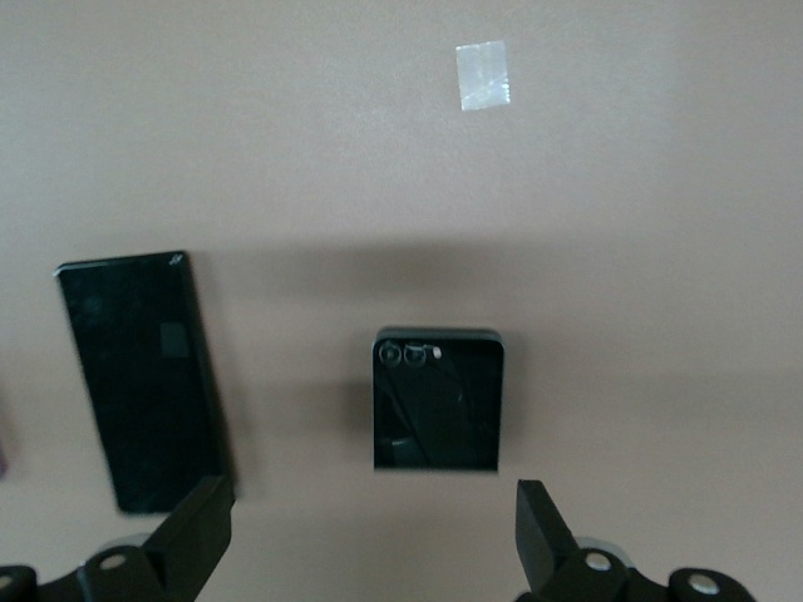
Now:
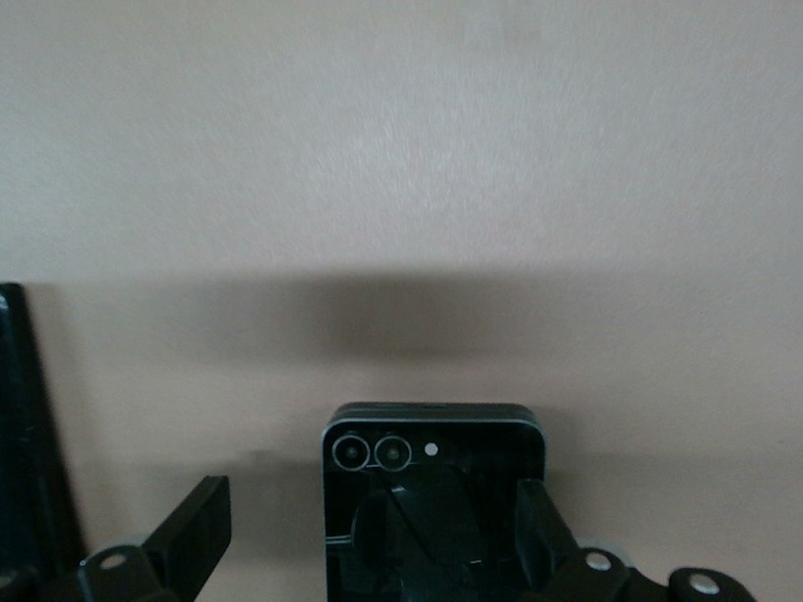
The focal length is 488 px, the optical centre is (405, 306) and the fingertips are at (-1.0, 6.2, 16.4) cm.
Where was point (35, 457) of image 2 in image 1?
[199, 360]
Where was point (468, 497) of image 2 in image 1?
[461, 380]
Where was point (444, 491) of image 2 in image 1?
[447, 376]
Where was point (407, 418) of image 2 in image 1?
[422, 336]
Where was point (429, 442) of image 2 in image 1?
[436, 349]
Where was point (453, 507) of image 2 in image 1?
[452, 386]
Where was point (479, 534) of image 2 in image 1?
[465, 404]
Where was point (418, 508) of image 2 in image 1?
[431, 386]
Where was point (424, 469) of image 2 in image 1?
[433, 366]
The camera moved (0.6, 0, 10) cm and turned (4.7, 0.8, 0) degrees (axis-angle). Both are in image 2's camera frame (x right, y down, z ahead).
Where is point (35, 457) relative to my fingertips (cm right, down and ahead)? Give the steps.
In image 1: (199, 360)
Lens distortion: small
Corrected for the turn = (199, 360) rotated by (-4.7, -0.8, 0) degrees = (188, 401)
Disparity in x = 188 - 35 = 153 px
Pixels from centre = 188 - 405 = -217 px
Depth = (focal length * move right - pixels from centre * move ahead) / disparity = (488 * 0.6 - (-217) * 10) / 153 = (292.8 - (-2170)) / 153 = 2462.8 / 153 = 16.1 cm
Right of the camera = (x - centre x) * depth / focal length = (35 - 405) * 16.1 / 488 = -12.2 cm
Down from the camera = (y - centre y) * depth / focal length = (457 - 306) * 16.1 / 488 = 5.0 cm
Offset = (right, down, depth) - fingertips = (-12.2, 5.0, 16.1) - (-1.0, 6.2, 16.4) = (-11.2, -1.2, -0.3) cm
Between the fingers? no
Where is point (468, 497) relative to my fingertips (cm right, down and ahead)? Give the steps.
In image 1: (461, 380)
Lens distortion: small
Corrected for the turn = (461, 380) rotated by (-4.7, -0.8, 0) degrees = (455, 421)
Disparity in y = 421 - 497 = -76 px
Pixels from centre = 421 - 306 = 115 px
Depth = (focal length * move down - pixels from centre * move ahead) / disparity = (488 * 0 - 115 * 10) / (-76) = (0 - 1150) / (-76) = -1150 / (-76) = 15.1 cm
Right of the camera = (x - centre x) * depth / focal length = (468 - 405) * 15.1 / 488 = 1.9 cm
Down from the camera = (y - centre y) * depth / focal length = (497 - 306) * 15.1 / 488 = 5.9 cm
Offset = (right, down, depth) - fingertips = (1.9, 5.9, 15.1) - (-1.0, 6.2, 16.4) = (2.9, -0.3, -1.3) cm
Between the fingers? maybe
